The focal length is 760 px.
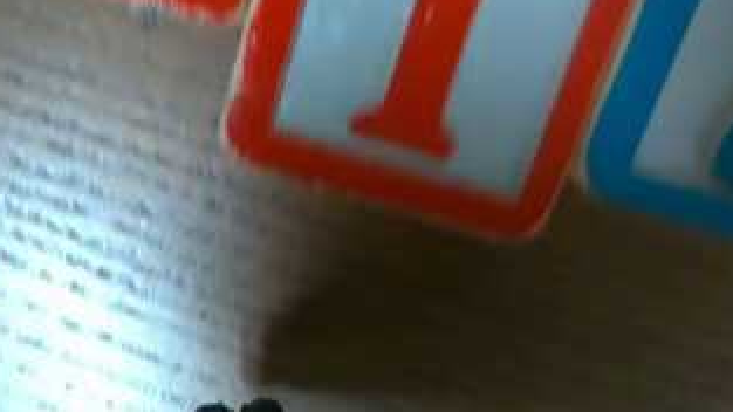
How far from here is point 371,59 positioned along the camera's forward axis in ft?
0.215

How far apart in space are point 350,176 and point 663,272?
5.4cm

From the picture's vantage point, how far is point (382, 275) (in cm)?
10.4

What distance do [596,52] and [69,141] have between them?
0.066 metres

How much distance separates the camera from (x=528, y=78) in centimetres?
6.6

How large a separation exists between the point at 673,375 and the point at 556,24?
0.204 ft

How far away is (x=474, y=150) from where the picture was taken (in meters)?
0.068

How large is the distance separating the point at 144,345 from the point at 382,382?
1.34 inches

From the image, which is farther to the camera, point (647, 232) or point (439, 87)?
point (647, 232)

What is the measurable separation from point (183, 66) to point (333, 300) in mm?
37

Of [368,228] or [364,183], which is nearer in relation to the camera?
[364,183]

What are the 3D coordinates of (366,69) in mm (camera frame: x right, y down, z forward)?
(0, -12, 66)

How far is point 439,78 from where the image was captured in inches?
2.60

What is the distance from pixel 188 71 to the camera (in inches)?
3.77

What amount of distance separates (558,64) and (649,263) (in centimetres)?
4.7

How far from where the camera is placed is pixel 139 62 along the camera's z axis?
95 millimetres

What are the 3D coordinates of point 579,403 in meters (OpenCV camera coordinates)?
(0.028, 0.027, 0.110)

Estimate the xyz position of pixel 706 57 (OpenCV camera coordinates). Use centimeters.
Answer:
(2.7, -1.2, 6.7)

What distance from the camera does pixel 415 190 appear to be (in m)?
0.069

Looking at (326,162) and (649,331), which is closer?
(326,162)

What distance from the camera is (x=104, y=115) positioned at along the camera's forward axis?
0.097m
